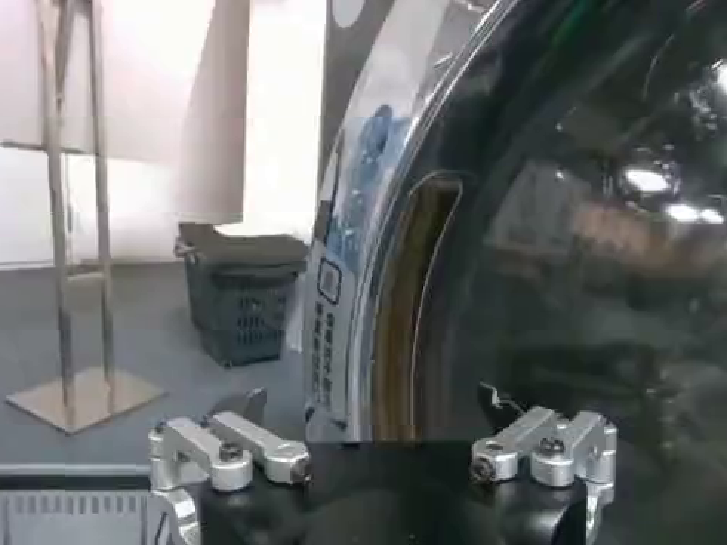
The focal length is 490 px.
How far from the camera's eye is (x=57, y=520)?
0.648m

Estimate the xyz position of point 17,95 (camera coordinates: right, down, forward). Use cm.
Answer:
(-84.4, -43.0, 117.5)

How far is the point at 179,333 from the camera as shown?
2068 mm

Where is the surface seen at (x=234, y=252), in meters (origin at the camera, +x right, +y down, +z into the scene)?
(-0.455, -0.070, 1.725)

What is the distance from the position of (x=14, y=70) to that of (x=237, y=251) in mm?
818

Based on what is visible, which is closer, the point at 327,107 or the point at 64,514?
the point at 327,107

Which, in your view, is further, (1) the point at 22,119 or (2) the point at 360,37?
(1) the point at 22,119

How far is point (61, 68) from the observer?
3.984ft

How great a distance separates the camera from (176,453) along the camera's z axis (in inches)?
5.62

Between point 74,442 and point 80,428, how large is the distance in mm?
61

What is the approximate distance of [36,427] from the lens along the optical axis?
1.197 meters

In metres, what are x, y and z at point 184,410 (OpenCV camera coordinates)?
(-0.510, 0.393, 1.373)

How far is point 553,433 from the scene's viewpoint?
14.7 centimetres

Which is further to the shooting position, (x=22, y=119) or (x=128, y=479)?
(x=22, y=119)

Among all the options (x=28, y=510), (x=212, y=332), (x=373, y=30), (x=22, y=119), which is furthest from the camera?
(x=212, y=332)

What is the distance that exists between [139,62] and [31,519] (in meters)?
1.163

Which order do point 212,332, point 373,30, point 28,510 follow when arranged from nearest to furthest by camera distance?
point 373,30 < point 28,510 < point 212,332

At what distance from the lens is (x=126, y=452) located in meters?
1.128

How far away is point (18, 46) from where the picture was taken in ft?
3.780

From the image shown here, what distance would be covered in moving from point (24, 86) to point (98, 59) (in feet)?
0.624

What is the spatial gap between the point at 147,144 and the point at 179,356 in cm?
79.3

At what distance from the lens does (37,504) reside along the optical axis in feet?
2.105

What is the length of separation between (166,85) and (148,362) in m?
0.924
